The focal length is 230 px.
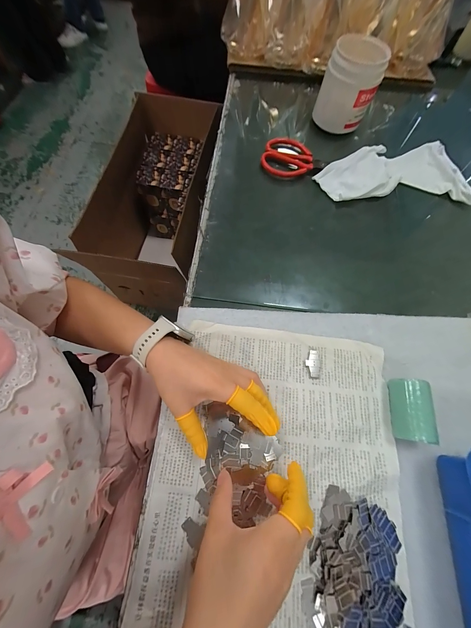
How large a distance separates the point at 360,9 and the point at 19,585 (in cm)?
100.4

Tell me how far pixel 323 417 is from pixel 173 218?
1.064m

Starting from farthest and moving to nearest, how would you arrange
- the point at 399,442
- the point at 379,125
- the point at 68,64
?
1. the point at 68,64
2. the point at 379,125
3. the point at 399,442

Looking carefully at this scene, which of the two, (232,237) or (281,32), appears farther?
(281,32)

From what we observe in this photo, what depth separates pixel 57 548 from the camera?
0.183m

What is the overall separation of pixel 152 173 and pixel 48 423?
1.011m

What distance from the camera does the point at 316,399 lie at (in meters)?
0.283

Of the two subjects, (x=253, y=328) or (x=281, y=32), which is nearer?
(x=253, y=328)

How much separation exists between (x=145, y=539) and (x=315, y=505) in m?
0.177

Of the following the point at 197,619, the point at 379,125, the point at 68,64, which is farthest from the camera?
the point at 68,64

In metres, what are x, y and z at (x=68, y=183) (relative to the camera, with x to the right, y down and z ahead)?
(-0.922, -0.717, 1.261)

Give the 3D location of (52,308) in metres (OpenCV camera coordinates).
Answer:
(-0.193, -0.005, 0.242)

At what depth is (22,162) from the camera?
4.251 ft

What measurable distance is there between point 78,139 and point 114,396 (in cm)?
156.3

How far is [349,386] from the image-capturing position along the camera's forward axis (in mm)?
291

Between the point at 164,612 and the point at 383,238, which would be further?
the point at 383,238

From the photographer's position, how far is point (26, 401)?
184 millimetres

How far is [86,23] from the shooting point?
4.561ft

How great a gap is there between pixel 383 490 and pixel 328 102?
1.924 ft

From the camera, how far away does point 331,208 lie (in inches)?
15.29

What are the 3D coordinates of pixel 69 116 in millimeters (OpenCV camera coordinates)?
(-1021, -1211, 1407)

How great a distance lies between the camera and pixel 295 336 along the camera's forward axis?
311 mm

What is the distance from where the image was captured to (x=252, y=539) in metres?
0.173
